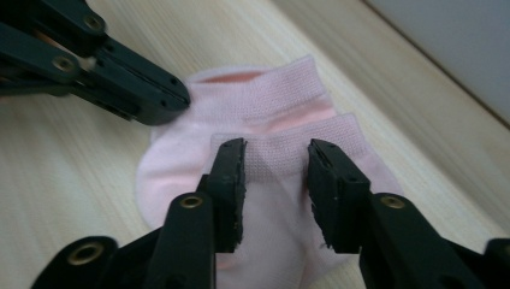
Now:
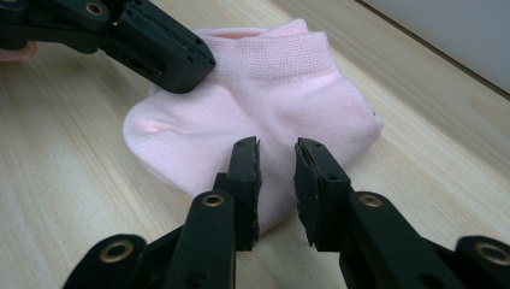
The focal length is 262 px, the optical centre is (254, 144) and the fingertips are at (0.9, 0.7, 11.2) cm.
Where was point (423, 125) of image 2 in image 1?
[429, 169]
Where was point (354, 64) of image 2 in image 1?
[364, 94]
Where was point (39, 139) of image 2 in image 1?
[43, 157]
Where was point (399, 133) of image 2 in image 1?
[402, 176]
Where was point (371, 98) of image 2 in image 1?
[377, 135]
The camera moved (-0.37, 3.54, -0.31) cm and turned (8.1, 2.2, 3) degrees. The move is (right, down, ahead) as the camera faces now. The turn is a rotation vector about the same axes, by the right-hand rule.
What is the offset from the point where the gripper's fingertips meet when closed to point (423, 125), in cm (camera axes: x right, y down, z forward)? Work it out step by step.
In image 1: (429, 169)
Lens distortion: small
Corrected for the turn = (429, 169) rotated by (-8.1, -2.2, -3) degrees = (420, 197)
Parallax in y = 197 - 125 = 72 px
Pixels from centre = 197 - 144 = 53 px
Depth = (focal length · move down - pixels from centre · move ahead) / parallax = (262 · 3.54 - 53 · (-0.31)) / 72 = (927.48 - (-16.43)) / 72 = 943.91 / 72 = 13.1 cm
Right of the camera = (x - centre x) · depth / focal length = (423 - 254) · 13.1 / 262 = 8.5 cm
Down from the camera = (y - centre y) · depth / focal length = (125 - 144) · 13.1 / 262 = -1.0 cm
From the fingertips = (right, down, depth) - fingertips = (8.5, -1.0, 13.1) - (0.9, 0.7, 11.2) = (7.6, -1.7, 1.9) cm
Between the fingers? no
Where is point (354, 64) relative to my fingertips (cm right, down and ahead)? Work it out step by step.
In image 1: (364, 94)
Lens distortion: small
Corrected for the turn = (364, 94) rotated by (-8.1, -2.2, -3) degrees = (349, 127)
Parallax in y = 127 - 64 = 63 px
Pixels from centre = 127 - 144 = -17 px
Depth = (focal length · move down - pixels from centre · move ahead) / parallax = (262 · 3.54 - (-17) · (-0.31)) / 63 = (927.48 - 5.27) / 63 = 922.21 / 63 = 14.6 cm
Right of the camera = (x - centre x) · depth / focal length = (354 - 254) · 14.6 / 262 = 5.6 cm
Down from the camera = (y - centre y) · depth / focal length = (64 - 144) · 14.6 / 262 = -4.5 cm
From the fingertips = (right, down, depth) - fingertips = (5.6, -4.5, 14.6) - (0.9, 0.7, 11.2) = (4.7, -5.2, 3.4) cm
Between the fingers? no
